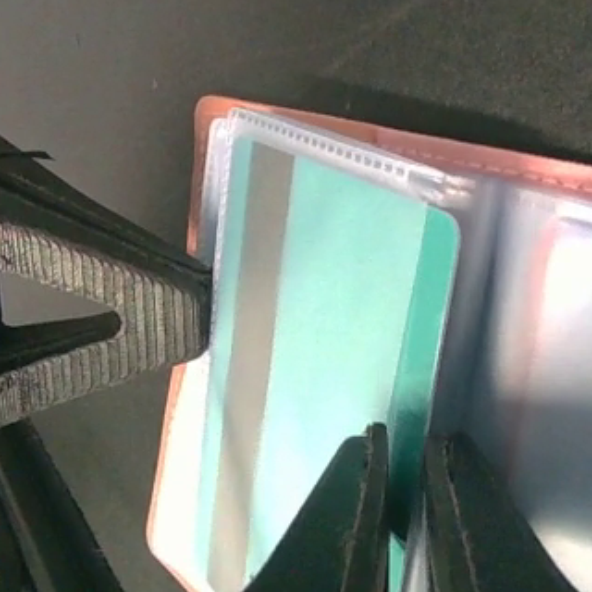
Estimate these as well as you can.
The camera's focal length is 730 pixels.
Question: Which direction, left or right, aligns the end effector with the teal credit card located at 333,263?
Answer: Left

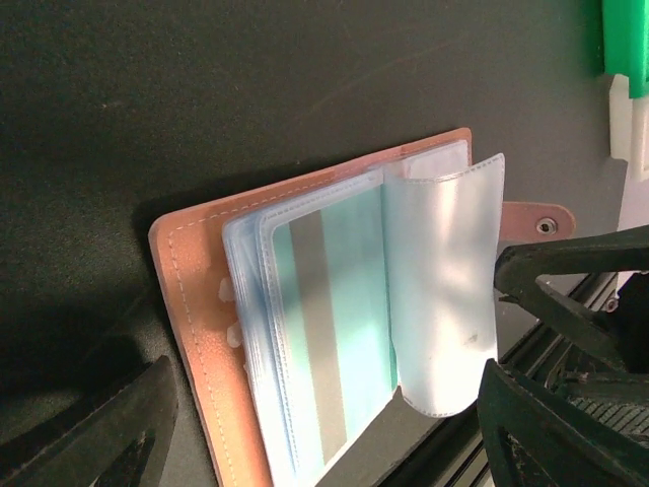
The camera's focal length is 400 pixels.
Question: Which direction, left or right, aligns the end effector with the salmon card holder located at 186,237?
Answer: Left

